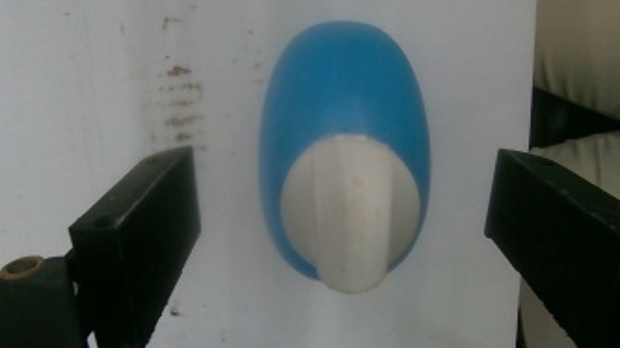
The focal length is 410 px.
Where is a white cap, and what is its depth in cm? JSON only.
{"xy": [350, 218], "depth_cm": 8.6}
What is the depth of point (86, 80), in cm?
28.1
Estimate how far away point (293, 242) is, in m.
0.100
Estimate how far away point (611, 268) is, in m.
0.067
